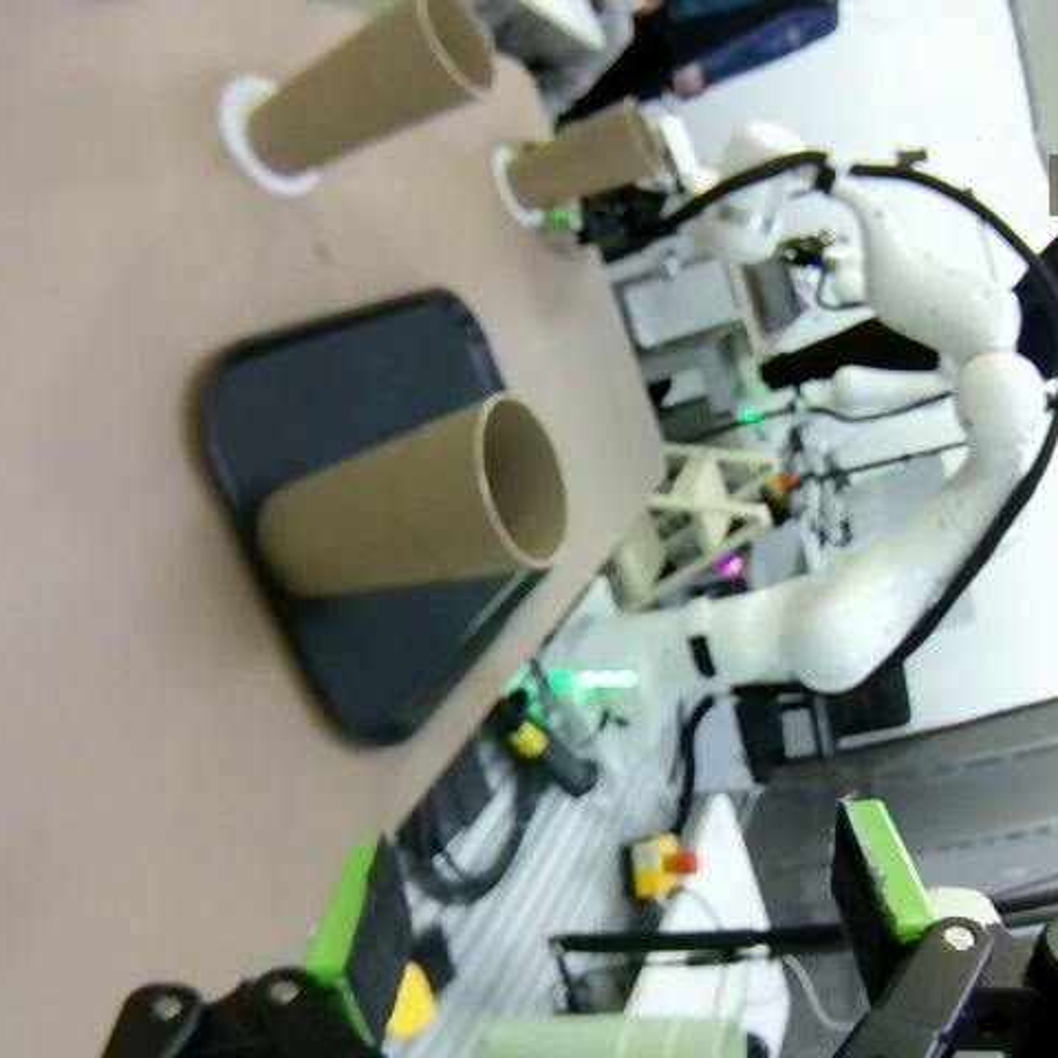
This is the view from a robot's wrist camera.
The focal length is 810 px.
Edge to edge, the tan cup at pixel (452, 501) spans 7 cm.
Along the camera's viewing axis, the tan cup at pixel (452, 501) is 36 cm out.
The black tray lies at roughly 49 cm from the camera.
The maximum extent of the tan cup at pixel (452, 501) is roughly 17 cm.
